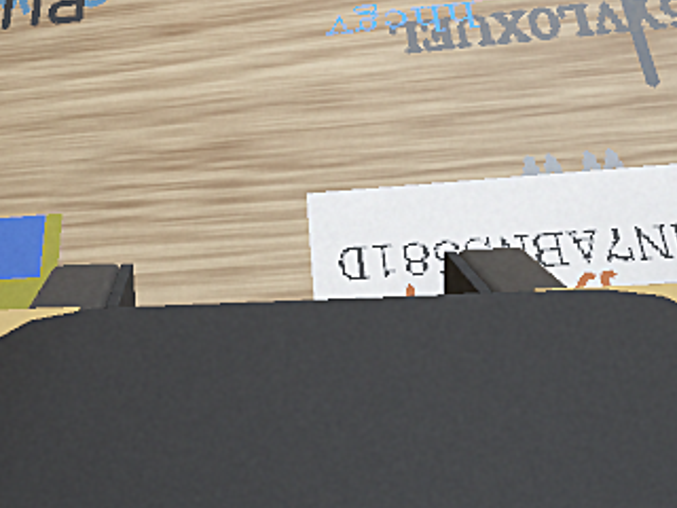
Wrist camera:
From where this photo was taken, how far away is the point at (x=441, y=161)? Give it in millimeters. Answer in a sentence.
The range from the camera to the point at (x=441, y=161) is 228 mm.

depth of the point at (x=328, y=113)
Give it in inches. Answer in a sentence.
The point at (x=328, y=113) sits 9.2 in from the camera.

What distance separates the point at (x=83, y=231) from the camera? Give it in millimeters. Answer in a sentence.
In camera coordinates, the point at (x=83, y=231) has a depth of 221 mm.

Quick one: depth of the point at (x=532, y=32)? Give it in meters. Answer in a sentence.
Looking through the camera, the point at (x=532, y=32) is about 0.244 m away.

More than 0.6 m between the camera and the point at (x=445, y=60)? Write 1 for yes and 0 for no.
0

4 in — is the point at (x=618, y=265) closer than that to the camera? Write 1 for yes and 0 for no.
0

